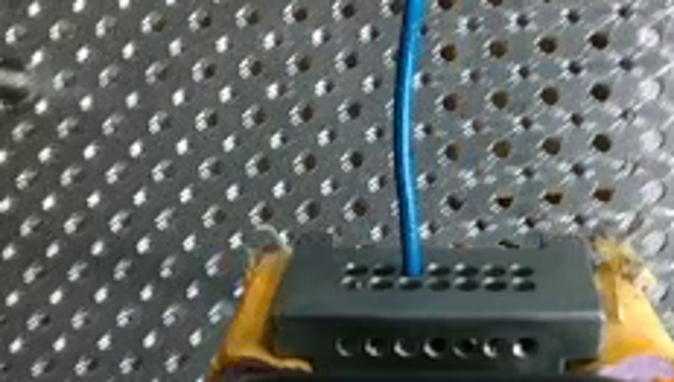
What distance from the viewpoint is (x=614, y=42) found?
1.115 ft

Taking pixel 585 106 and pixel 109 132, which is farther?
pixel 109 132

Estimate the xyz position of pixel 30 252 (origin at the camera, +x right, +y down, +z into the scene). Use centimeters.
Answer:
(-13.1, 2.7, 39.4)

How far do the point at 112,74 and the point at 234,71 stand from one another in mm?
54

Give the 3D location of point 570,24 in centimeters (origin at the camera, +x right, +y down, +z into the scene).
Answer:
(9.3, -6.6, 34.4)

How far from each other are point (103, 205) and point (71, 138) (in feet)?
0.103

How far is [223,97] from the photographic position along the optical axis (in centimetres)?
37.6

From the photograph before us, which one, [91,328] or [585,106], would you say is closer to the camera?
[585,106]

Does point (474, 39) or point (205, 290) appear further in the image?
point (205, 290)

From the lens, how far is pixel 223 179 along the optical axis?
1.231 ft

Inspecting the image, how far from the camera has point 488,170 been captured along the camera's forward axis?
35.1 centimetres

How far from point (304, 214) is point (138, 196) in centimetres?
7.2

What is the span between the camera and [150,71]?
15.03 inches

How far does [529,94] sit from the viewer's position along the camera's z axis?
1.139ft

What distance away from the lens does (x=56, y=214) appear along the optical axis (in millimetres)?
391

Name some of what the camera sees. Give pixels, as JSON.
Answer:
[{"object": "blue cable", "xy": [407, 59]}, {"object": "black connector", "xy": [430, 284]}]

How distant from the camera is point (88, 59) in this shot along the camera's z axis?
389mm

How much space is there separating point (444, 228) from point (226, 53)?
116mm
